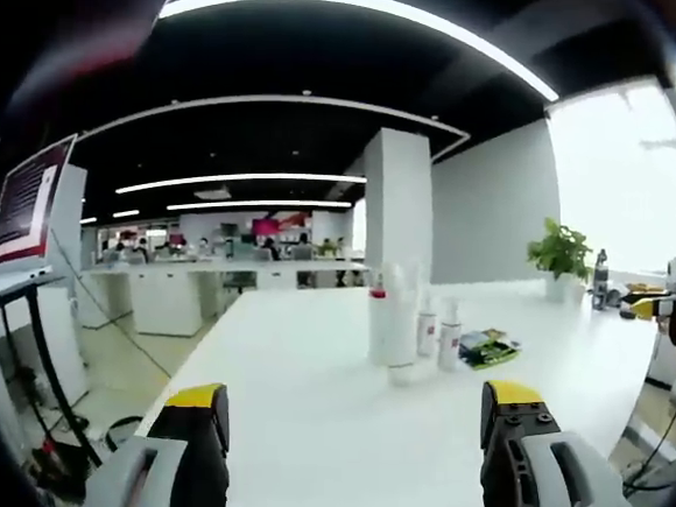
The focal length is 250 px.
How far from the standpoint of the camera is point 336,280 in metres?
4.442

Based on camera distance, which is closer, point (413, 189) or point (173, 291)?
point (173, 291)

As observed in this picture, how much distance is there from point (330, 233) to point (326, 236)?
90 millimetres

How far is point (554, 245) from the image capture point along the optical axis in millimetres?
789

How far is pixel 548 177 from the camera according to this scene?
1829 millimetres

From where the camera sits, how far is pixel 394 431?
0.213 meters

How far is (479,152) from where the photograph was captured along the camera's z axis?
286.9 cm

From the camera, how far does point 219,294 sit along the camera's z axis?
10.070ft

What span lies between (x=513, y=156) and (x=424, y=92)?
1308 millimetres

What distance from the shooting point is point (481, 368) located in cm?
33.1

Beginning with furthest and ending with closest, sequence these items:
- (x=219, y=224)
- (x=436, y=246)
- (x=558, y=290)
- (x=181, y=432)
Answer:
1. (x=219, y=224)
2. (x=436, y=246)
3. (x=558, y=290)
4. (x=181, y=432)

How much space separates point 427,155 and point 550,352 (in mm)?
3214

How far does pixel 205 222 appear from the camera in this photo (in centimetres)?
475.1

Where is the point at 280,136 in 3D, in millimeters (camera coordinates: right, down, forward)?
(-909, -1832, 3502)

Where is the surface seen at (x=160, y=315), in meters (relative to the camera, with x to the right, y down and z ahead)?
(-1.957, 0.622, 2.134)

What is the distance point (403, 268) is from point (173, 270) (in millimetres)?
2618

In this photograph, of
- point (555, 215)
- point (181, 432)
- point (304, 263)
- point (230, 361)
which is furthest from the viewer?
point (304, 263)

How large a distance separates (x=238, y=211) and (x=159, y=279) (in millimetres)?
3008

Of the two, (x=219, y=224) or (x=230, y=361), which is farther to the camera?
(x=219, y=224)

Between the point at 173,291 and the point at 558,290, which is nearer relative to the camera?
the point at 558,290

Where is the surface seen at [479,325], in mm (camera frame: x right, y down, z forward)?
(371, 184, 553)

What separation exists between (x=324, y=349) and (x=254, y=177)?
15.507 feet

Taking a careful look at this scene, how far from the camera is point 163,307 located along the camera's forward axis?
214.4 cm
